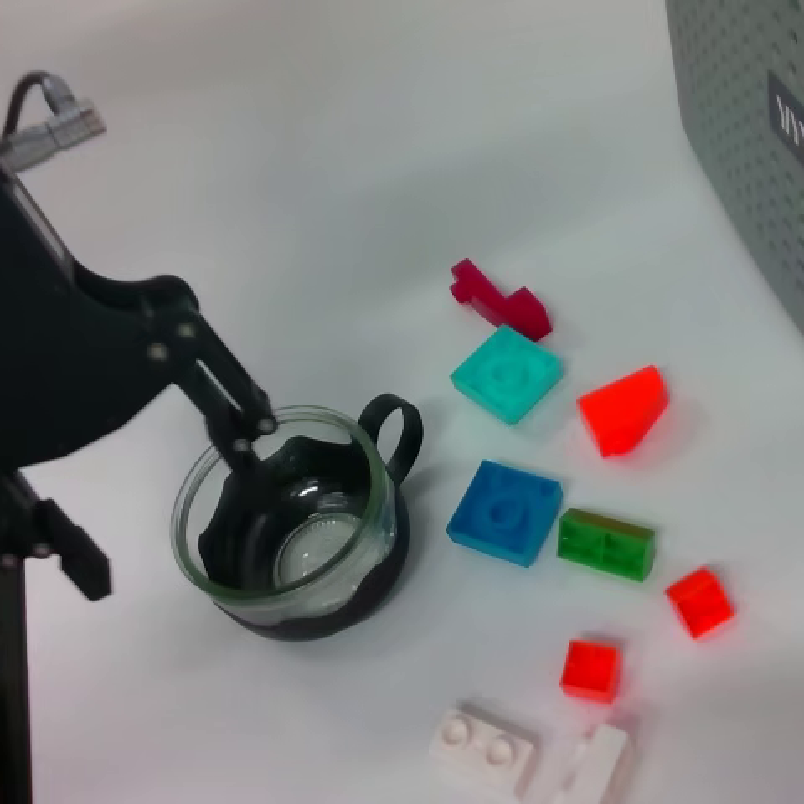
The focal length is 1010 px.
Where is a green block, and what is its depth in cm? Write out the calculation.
Location: (610, 545)
Endpoints: (559, 530), (654, 558)
Apparent size = √((654 - 559)² + (558 - 530)²) = 99 px
True size ≈ 3.4 cm
Distance from the camera = focal length · true size / apparent size = 1010 · 3.4 / 99 = 34.7 cm
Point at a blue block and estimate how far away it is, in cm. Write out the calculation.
Location: (506, 515)
Endpoints: (465, 497), (550, 528)
Apparent size = √((550 - 465)² + (528 - 497)²) = 90 px
True size ≈ 3.3 cm
Distance from the camera = focal length · true size / apparent size = 1010 · 3.3 / 90 = 37.0 cm
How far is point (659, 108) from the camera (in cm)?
47.4
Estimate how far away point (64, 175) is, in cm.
56.1
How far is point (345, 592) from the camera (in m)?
0.329
